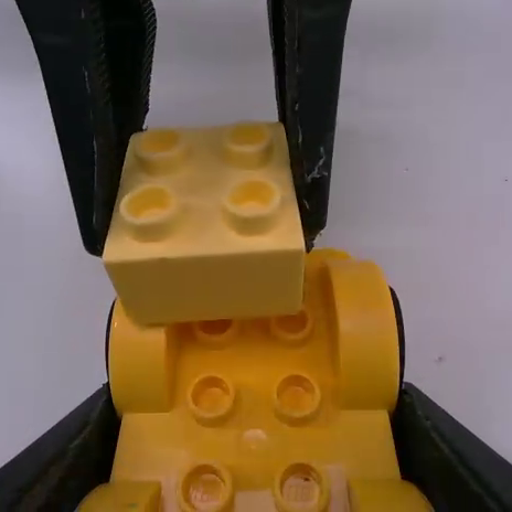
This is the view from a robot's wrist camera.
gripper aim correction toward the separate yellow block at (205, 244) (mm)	9 to the left / 42 up
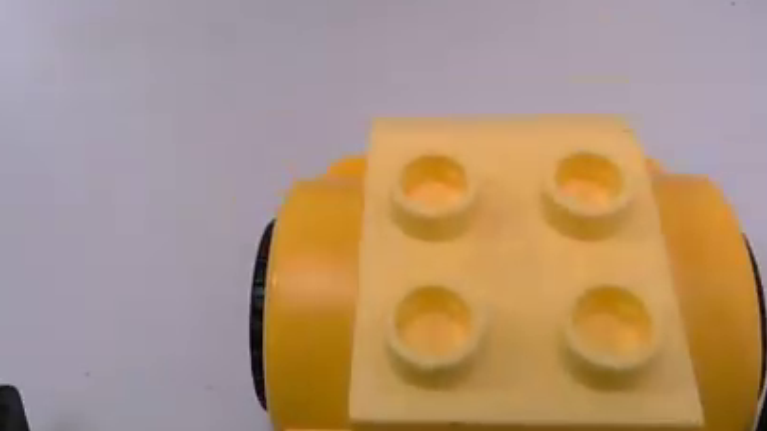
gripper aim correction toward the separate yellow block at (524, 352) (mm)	12 to the right / 25 up
